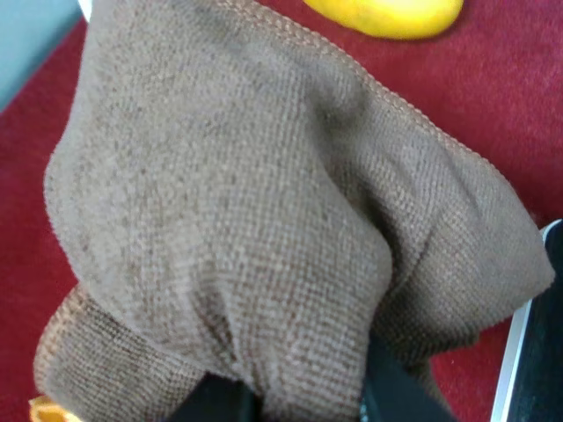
How far into the scene is the spot at pixel (428, 402), counting from the camera? Report lengths in cm. Return JSON.
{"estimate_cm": 8.2}
Report the depth value at the spot at pixel (536, 162). Report lengths in cm. Return JSON.
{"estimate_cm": 29.8}
what depth is the spot at pixel (385, 403) at
Report lengths in cm. Return JSON.
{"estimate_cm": 8.3}
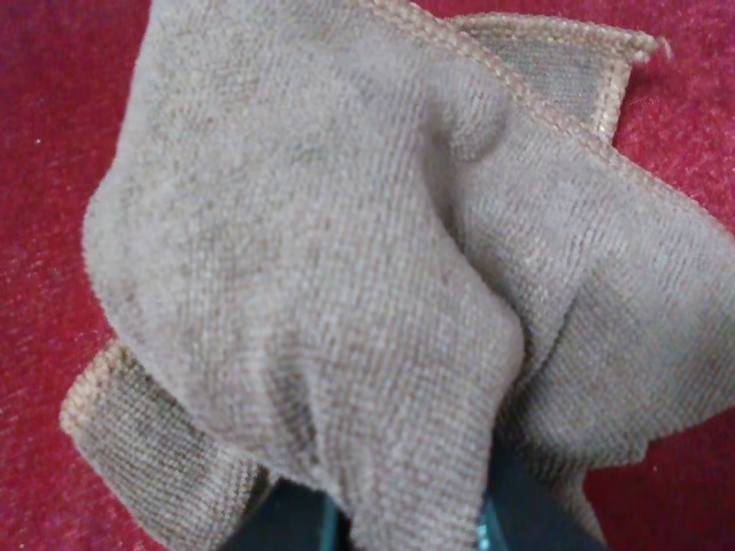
How far into the scene is the spot at pixel (216, 157), counting from the camera? Report lengths in cm. Return JSON.
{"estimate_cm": 10.2}
Report the depth value at the cloth at (346, 264). Report lengths in cm. Return JSON.
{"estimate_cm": 9.1}
what depth is the spot at pixel (347, 448) at
Report lengths in cm. Return JSON.
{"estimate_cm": 8.8}
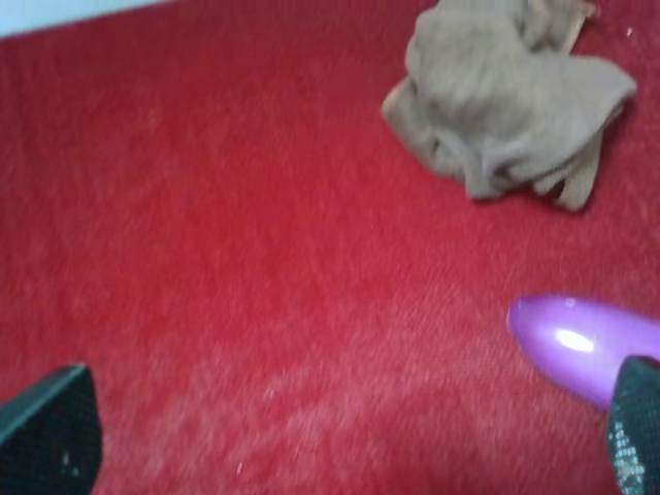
How far into the scene is the brown cloth at (510, 98), counting from the camera? Report lengths in cm. Return JSON.
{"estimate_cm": 30.0}
Report the depth value at the spot at pixel (646, 212). Report lengths in cm. Return JSON.
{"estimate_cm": 32.8}
what depth is the spot at pixel (130, 149) at
Report lengths in cm. Return JSON.
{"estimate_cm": 33.4}
